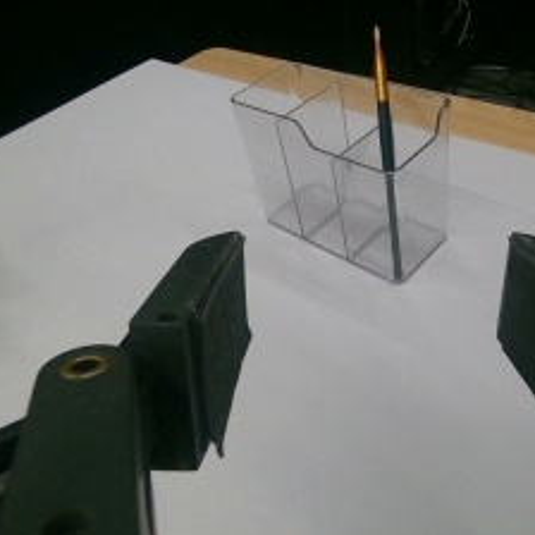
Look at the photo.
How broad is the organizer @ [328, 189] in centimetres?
13.2 cm.
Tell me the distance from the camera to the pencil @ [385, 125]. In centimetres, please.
31.2 cm.
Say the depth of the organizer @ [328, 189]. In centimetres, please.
31.6 cm.
